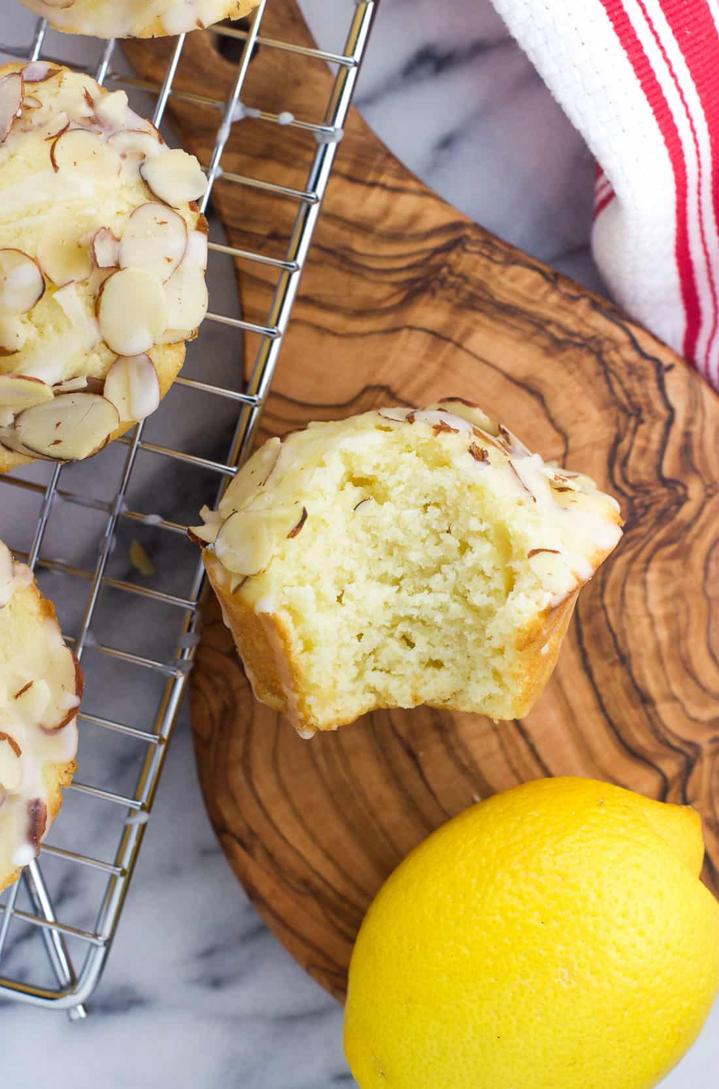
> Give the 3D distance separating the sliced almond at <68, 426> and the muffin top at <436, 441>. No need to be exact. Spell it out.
sixty-seven millimetres
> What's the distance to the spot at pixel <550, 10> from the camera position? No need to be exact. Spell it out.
two hundred ninety-nine millimetres
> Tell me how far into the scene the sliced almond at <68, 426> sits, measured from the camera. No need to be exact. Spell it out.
two hundred eighty millimetres
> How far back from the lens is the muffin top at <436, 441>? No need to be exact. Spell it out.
two hundred eighty-three millimetres
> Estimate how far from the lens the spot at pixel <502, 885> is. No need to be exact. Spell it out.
two hundred eighty-five millimetres
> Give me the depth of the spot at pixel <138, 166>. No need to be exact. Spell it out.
two hundred eighty-six millimetres
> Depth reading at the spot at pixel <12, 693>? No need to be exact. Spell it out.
two hundred eighty-four millimetres
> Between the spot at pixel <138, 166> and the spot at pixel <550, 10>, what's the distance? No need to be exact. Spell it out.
eighty-five millimetres
